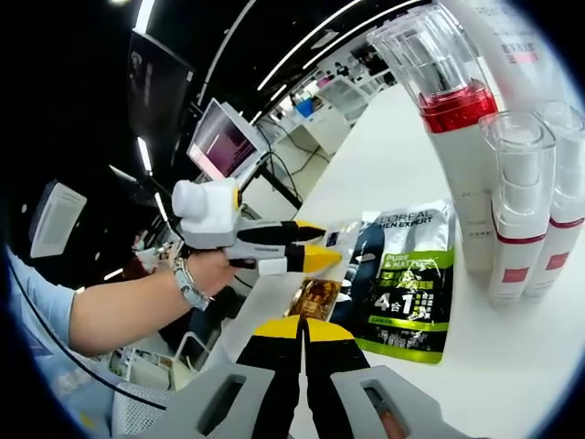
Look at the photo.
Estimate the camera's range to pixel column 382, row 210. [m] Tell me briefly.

The range from the camera to pixel column 382, row 210 is 0.233 m.

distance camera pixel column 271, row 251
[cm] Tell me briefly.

From the viewpoint of this photo, pixel column 271, row 251 is 20.9 cm away.

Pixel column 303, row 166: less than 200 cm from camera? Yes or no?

No.

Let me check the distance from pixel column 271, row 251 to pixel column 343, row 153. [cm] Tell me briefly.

As the crow flies, pixel column 271, row 251 to pixel column 343, row 153 is 38.0 cm.

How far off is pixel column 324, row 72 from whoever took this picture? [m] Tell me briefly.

The camera sees pixel column 324, row 72 at a depth of 3.677 m.

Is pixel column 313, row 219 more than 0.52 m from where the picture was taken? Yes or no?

No.

